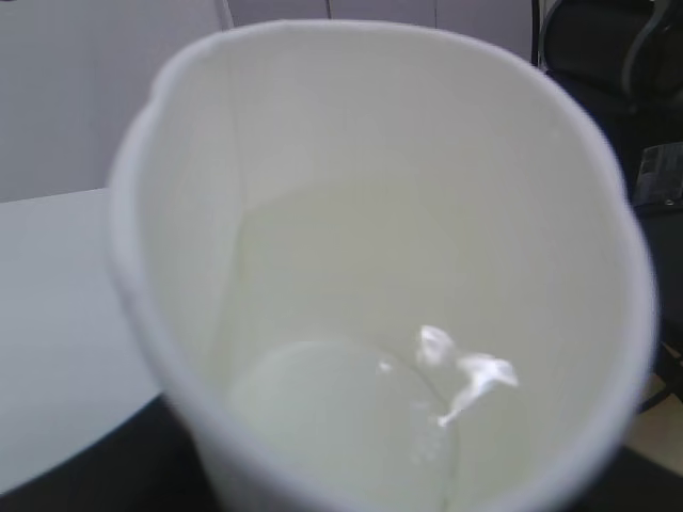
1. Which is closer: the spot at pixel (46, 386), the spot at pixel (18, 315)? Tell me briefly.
Going with the spot at pixel (46, 386).
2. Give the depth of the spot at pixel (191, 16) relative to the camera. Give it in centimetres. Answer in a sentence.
It's about 61.1 cm away.
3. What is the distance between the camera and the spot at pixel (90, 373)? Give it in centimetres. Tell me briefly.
Approximately 40.8 cm.
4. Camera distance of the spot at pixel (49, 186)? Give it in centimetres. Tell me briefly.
Roughly 65.7 cm from the viewpoint.
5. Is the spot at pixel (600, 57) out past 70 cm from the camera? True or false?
false
